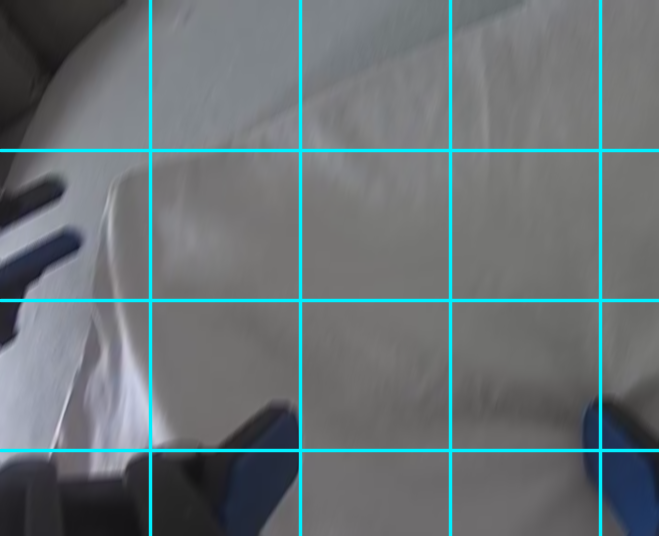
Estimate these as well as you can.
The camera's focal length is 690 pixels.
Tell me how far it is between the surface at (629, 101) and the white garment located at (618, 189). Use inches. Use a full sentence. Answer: Taking depth into account, the surface at (629, 101) and the white garment located at (618, 189) are 1.2 inches apart.
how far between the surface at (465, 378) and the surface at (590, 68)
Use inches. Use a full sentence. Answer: Between the surface at (465, 378) and the surface at (590, 68), the distance is 4.1 inches.
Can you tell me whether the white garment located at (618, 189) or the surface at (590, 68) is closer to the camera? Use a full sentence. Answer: In the comparison between the white garment located at (618, 189) and the surface at (590, 68), the closer to the camera is the white garment located at (618, 189).
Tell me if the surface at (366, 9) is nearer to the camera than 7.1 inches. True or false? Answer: False.
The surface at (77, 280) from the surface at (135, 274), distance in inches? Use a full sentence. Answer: The estimated distance from the surface at (135, 274) to the surface at (77, 280) is 4.3 inches.
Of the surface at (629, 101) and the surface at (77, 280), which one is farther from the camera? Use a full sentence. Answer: Out of the surface at (77, 280) and the surface at (629, 101), the one further from the camera is the surface at (77, 280).
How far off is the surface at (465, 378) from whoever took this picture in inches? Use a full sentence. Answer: The depth at the surface at (465, 378) is 6.6 inches.
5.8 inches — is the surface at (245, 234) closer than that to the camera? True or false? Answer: False.
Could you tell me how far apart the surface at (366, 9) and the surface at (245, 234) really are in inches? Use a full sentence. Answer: The segment joining the surface at (366, 9) and the surface at (245, 234) has a length of 4.8 inches.
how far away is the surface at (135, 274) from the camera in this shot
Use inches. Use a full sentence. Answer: The estimated depth of the surface at (135, 274) from the camera is 11.2 inches.
